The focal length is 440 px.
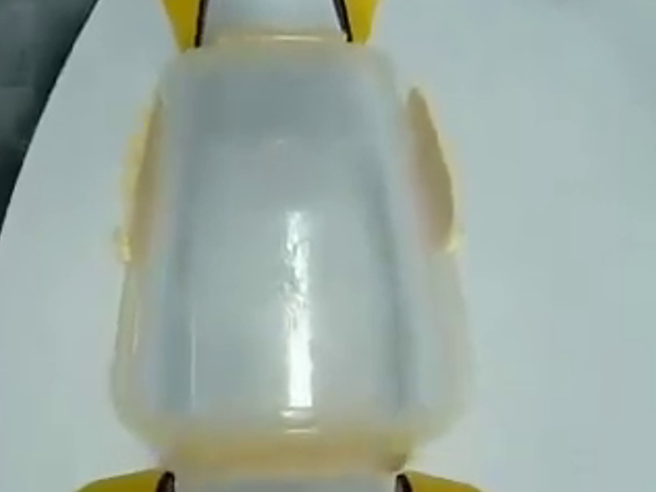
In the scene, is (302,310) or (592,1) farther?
(592,1)

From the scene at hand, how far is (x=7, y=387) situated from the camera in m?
0.169

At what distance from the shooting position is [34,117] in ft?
0.942

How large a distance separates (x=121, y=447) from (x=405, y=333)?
143 mm

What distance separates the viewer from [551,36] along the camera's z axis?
0.363 metres

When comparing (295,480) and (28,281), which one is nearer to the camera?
(295,480)

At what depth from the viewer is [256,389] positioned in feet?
0.605

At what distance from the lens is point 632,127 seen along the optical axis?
1.017 ft

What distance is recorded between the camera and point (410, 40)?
0.323 m

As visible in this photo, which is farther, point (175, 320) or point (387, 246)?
point (387, 246)

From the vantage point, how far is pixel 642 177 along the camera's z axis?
28.1cm

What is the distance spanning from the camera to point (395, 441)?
18.0 centimetres

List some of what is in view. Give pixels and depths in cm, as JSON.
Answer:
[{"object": "container", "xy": [283, 231], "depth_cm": 22.3}]

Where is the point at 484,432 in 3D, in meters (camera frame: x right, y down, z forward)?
(0.076, 0.087, 0.184)

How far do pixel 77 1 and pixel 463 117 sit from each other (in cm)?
37.7

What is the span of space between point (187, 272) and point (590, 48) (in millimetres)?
443

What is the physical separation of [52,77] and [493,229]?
0.366 meters

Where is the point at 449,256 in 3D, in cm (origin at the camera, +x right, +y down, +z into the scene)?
(6.5, 0.5, 22.8)
